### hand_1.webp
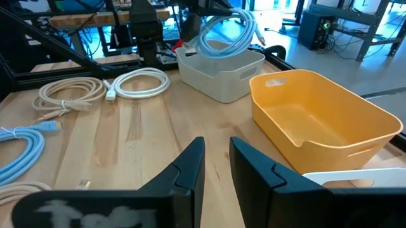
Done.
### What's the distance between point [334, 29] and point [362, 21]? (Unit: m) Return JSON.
{"answer_m": 0.36}

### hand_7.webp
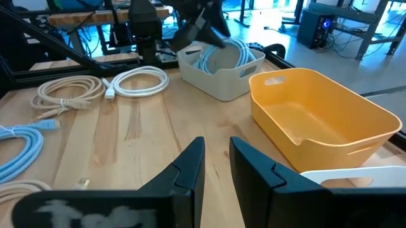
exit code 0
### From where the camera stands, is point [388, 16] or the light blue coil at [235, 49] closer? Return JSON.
{"answer": "light blue coil at [235, 49]"}

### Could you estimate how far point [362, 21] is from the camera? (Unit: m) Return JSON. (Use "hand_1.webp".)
{"answer_m": 2.68}

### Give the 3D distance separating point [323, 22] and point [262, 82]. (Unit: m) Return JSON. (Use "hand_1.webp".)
{"answer_m": 3.21}

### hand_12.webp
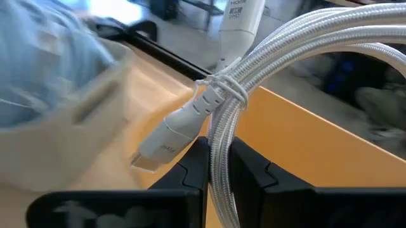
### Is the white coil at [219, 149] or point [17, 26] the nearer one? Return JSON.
{"answer": "white coil at [219, 149]"}

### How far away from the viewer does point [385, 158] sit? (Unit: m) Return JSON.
{"answer_m": 0.16}

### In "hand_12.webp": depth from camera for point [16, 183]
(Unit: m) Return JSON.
{"answer_m": 0.16}

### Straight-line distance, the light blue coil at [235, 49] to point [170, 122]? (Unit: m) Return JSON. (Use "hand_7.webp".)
{"answer_m": 0.26}

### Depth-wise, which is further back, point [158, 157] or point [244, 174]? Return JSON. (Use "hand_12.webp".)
{"answer": "point [158, 157]"}

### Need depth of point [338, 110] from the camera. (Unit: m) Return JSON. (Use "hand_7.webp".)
{"answer_m": 0.35}

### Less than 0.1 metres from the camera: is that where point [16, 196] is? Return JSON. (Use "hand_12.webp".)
{"answer": false}

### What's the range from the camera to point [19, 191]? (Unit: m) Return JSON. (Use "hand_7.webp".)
{"answer_m": 0.28}

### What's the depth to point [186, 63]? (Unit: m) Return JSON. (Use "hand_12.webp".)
{"answer_m": 0.34}

